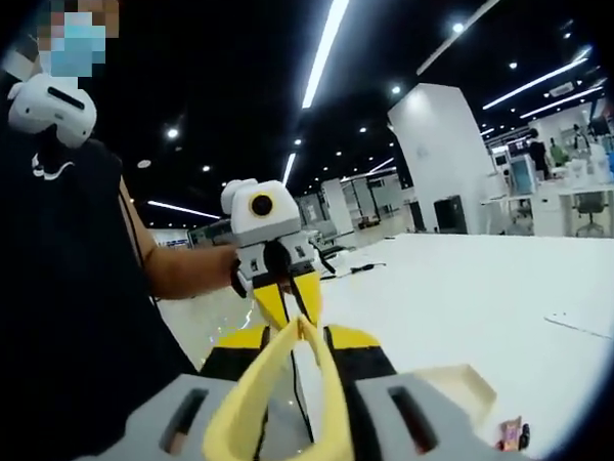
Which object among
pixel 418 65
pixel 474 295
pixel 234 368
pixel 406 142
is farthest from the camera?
pixel 406 142

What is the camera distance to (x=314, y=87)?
206.0cm

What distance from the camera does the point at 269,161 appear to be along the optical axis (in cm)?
436.3

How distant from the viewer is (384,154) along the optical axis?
510.9 centimetres

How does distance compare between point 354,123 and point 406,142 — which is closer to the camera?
point 406,142

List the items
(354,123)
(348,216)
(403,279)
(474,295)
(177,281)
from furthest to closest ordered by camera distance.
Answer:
(348,216) → (354,123) → (403,279) → (474,295) → (177,281)

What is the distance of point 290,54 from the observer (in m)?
1.757

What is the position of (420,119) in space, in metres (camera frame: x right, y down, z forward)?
(1.689, -1.639, 2.566)

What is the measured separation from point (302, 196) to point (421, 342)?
5.467 metres

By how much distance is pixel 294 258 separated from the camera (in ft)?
0.688

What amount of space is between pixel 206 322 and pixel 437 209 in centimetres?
407.9

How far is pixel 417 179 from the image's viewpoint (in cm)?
312.0

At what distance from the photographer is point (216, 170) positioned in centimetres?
400.2

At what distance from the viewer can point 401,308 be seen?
2.143 feet

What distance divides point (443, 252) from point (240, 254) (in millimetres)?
1147

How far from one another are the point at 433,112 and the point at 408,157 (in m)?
0.966

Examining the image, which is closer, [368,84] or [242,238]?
[242,238]

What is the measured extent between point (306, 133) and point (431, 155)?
2.192 metres

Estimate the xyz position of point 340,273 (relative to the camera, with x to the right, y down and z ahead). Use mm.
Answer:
(202, 257, 1281)

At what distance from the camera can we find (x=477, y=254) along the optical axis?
0.791 m

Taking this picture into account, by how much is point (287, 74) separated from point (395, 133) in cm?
211.6

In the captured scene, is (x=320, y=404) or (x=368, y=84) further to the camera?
(x=368, y=84)

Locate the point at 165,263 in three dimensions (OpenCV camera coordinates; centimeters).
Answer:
(-25.6, 6.0, 32.7)
